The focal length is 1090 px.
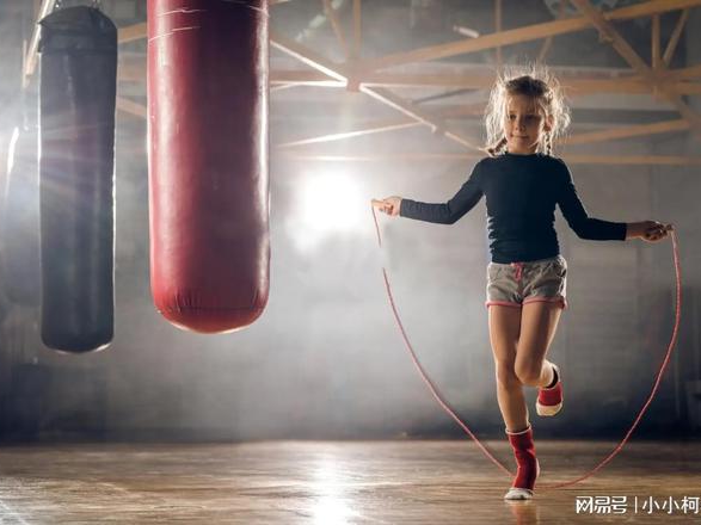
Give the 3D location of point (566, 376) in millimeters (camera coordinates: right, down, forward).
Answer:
(1986, 1048, 10063)

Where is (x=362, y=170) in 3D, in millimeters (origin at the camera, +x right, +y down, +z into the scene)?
(109, -849, 10025)

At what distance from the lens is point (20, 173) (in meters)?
6.96

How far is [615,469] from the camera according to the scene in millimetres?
5347

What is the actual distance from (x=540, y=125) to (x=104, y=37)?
238cm

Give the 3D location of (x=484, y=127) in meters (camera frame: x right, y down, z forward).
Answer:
(1.21, -1.23, 9.94)

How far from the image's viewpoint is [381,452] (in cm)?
700

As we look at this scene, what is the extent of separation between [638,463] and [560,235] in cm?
442

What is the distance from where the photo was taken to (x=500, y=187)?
3.54 m

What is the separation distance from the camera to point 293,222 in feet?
32.2

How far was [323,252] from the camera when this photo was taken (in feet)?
32.4

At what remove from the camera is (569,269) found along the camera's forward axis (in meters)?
10.0

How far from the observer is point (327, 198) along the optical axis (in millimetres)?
9944

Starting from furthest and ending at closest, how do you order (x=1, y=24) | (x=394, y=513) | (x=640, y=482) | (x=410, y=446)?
(x=1, y=24)
(x=410, y=446)
(x=640, y=482)
(x=394, y=513)

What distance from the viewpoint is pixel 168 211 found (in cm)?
383

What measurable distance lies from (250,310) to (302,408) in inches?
242

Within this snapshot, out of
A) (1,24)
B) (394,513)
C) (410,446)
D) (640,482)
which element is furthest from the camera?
(1,24)

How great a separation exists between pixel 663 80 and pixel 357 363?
399 cm

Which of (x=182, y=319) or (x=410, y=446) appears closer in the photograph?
(x=182, y=319)

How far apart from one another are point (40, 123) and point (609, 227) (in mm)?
2815

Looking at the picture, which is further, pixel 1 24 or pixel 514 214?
pixel 1 24

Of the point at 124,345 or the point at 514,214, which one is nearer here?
the point at 514,214

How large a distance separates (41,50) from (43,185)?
2.07 ft
